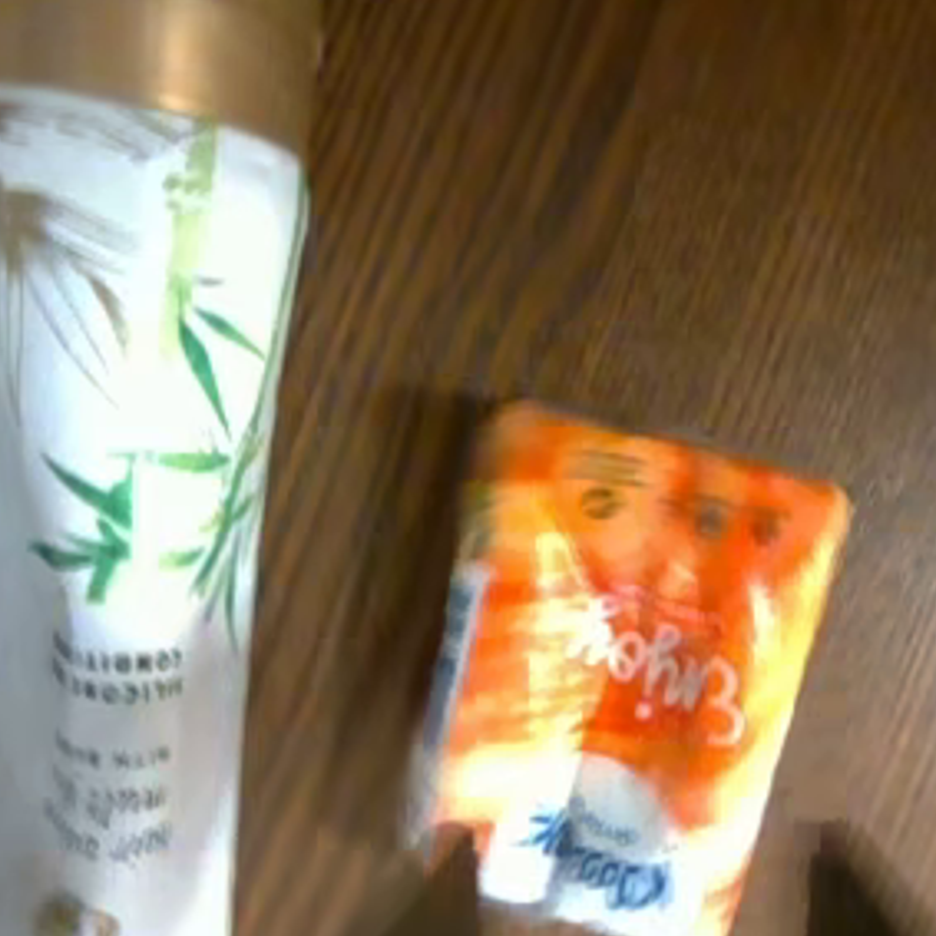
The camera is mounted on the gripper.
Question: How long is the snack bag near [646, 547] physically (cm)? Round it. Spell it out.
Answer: seven centimetres

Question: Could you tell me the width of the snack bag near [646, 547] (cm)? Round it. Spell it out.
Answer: five centimetres

